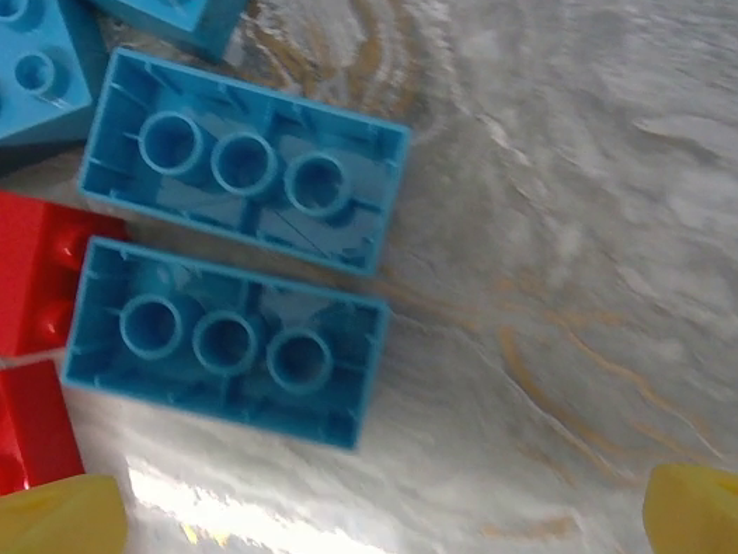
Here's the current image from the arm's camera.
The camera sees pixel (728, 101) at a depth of 13 centimeters.
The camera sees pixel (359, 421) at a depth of 11 centimeters.
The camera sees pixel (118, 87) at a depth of 11 centimeters.
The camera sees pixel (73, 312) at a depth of 12 centimeters.
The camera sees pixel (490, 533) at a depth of 13 centimeters.
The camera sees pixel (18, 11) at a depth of 12 centimeters.
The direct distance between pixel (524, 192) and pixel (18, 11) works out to 12 centimeters.
